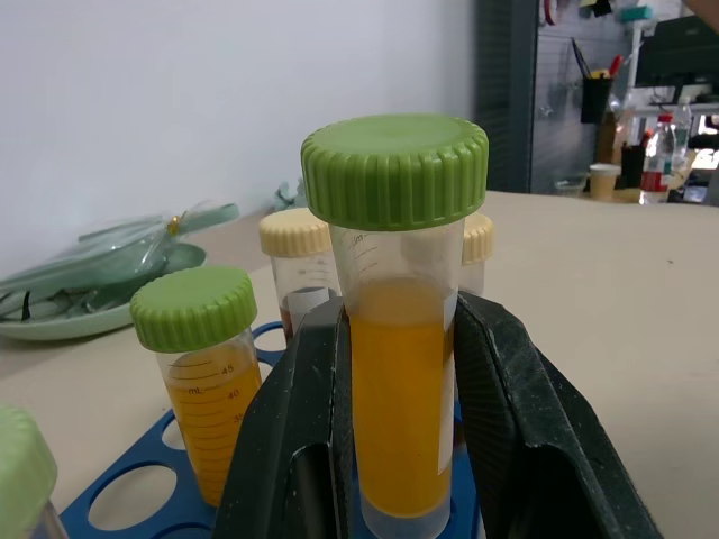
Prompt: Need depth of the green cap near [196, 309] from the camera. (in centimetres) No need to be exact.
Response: Around 12 cm.

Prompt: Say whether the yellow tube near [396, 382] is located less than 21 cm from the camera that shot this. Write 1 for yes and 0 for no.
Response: 1

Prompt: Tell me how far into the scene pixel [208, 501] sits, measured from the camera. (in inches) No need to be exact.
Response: 6 in from the camera.

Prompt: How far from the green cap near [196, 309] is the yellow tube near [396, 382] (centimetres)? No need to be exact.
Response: I'd say 6 cm.

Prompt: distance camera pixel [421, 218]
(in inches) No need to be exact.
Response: It's 3 in away.

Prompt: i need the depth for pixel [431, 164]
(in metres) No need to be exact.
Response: Maybe 0.07 m.

